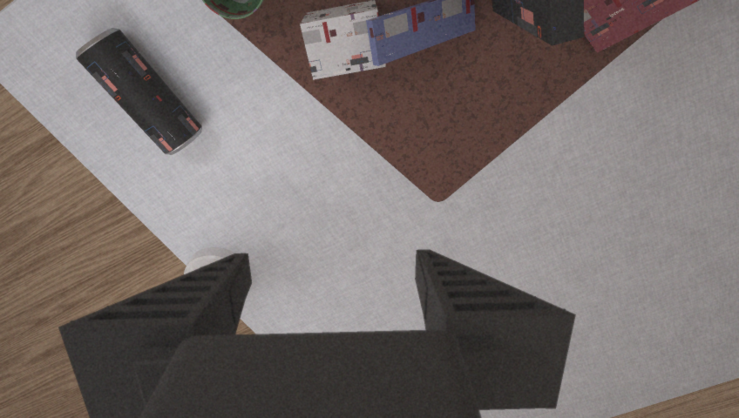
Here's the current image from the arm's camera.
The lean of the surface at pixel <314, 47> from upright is 90°.
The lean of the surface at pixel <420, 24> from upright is 56°.
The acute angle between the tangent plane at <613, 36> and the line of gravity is 59°.
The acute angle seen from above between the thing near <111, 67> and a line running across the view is 59°.
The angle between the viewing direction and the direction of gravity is 32°.
